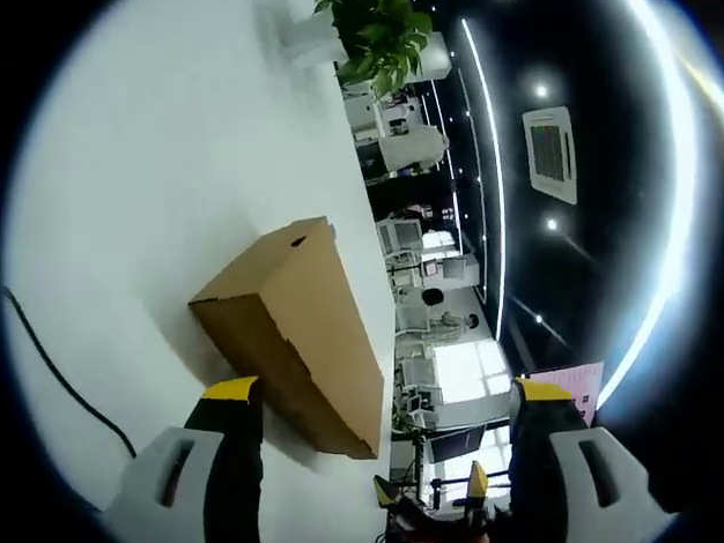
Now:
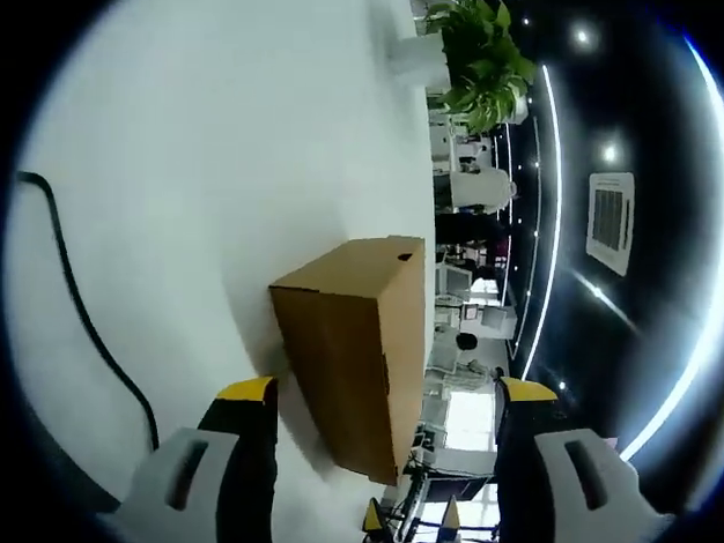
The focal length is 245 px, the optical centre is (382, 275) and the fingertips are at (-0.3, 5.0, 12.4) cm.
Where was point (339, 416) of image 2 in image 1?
[292, 406]
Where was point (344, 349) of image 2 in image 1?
[260, 345]
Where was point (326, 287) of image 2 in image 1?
[226, 292]
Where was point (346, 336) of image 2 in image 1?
[255, 333]
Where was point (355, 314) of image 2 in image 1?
[253, 312]
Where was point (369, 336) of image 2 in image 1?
[271, 330]
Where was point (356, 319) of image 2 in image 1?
[256, 317]
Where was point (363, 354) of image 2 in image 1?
[275, 347]
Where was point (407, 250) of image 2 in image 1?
[302, 233]
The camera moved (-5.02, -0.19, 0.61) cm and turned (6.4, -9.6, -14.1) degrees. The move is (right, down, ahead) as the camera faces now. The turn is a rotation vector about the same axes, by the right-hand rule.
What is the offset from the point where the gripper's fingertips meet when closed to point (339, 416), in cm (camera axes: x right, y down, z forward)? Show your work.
Same point in image 1: (292, 406)
Lens distortion: too large to triangulate
Depth by eye ≈ 21.0 cm
Right of the camera ≈ -4.2 cm
Down from the camera ≈ 13.9 cm
From the fingertips = (right, down, depth) - fingertips = (-4.2, 13.9, 21.0) - (-0.3, 5.0, 12.4) = (-3.9, 8.9, 8.6) cm
Between the fingers? no
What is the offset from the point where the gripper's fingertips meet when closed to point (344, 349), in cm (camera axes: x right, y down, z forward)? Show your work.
Same point in image 1: (260, 345)
Lens distortion: too large to triangulate
Depth by eye ≈ 16.8 cm
Right of the camera ≈ -2.7 cm
Down from the camera ≈ 5.3 cm
From the fingertips = (right, down, depth) - fingertips = (-2.7, 5.3, 16.8) - (-0.3, 5.0, 12.4) = (-2.4, 0.3, 4.4) cm
Between the fingers? no
